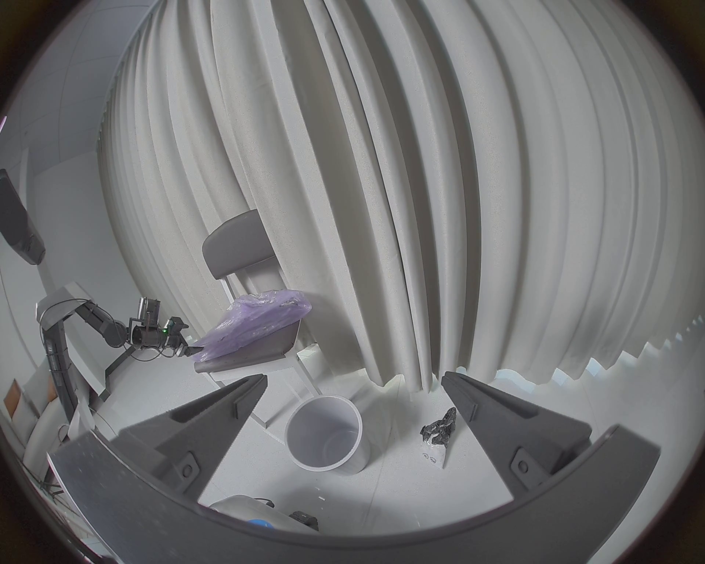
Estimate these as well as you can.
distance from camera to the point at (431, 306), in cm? 53.7 centimetres.
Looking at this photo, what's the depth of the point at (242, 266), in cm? 72.9 centimetres.
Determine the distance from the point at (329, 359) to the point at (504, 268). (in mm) 720 millimetres.
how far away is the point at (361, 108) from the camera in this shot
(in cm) 28.9 centimetres.
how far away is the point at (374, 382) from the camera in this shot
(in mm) 737 millimetres.
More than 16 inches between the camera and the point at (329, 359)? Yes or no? Yes.
